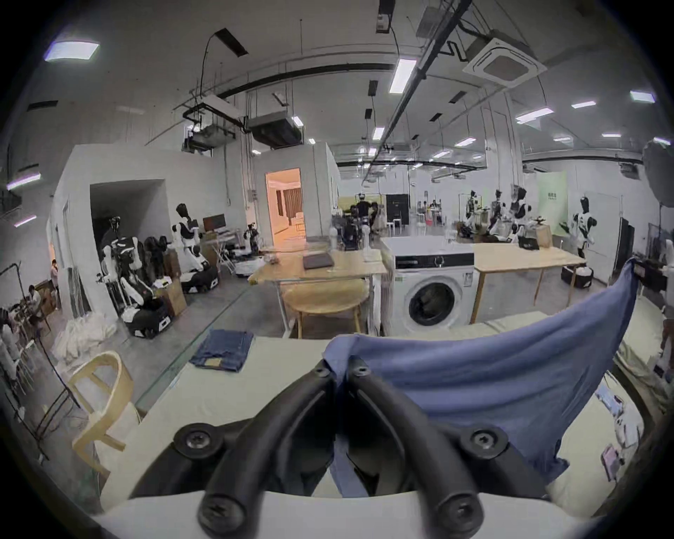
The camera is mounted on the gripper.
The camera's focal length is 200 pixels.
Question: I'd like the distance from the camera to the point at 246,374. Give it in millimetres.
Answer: From the lens, the point at 246,374 is about 677 millimetres away.

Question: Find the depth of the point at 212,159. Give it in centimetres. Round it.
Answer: The point at 212,159 sits 448 centimetres from the camera.

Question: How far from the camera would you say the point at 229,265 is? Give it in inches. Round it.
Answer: In this image, the depth of the point at 229,265 is roughly 154 inches.

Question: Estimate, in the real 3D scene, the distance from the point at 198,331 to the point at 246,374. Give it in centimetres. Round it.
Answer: The segment joining the point at 198,331 and the point at 246,374 has a length of 180 centimetres.

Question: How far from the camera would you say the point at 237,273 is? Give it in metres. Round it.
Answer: The distance between the lens and the point at 237,273 is 3.53 metres.

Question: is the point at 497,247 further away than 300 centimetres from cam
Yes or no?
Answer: No

